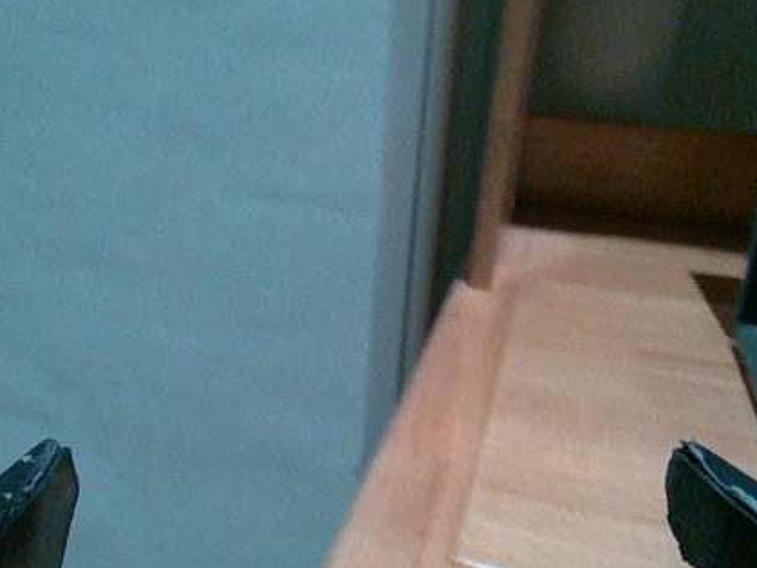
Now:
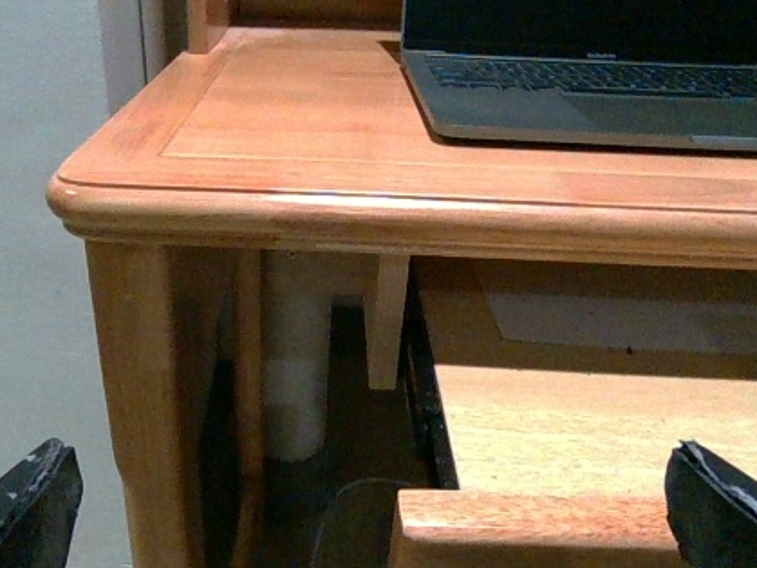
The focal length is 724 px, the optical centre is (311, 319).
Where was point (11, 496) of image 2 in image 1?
on the gripper
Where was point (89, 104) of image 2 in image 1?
[353, 320]
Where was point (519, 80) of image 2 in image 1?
out of view
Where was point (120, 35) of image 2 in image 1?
[397, 253]
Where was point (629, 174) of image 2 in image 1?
out of view
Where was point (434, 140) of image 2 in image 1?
out of view
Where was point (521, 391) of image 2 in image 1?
out of view
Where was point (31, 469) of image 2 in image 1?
on the gripper
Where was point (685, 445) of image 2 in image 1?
on the gripper
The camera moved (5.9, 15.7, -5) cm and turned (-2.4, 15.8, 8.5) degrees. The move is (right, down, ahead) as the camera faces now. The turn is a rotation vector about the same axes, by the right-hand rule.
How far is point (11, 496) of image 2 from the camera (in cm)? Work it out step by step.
Same point in image 1: it moves with the camera, so can't triangulate
Depth ≈ 8.4 cm
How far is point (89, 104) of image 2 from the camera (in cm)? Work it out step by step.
Same point in image 1: (353, 320)
Lens distortion: small
Without the rotation = (353, 320) rotated by (2.4, -15.8, -8.5) degrees = (149, 298)
Parallax in y = 298 − 104 = 194 px
Pixels from centre = 298 − 319 = -21 px
Depth = (focal length × move down − pixels from centre × move ahead) ÷ parallax = (724 × 15.7 − (-21) × (-5)) ÷ 194 = (11366.8 − 105) ÷ 194 = 11261.8 ÷ 194 = 58.1 cm
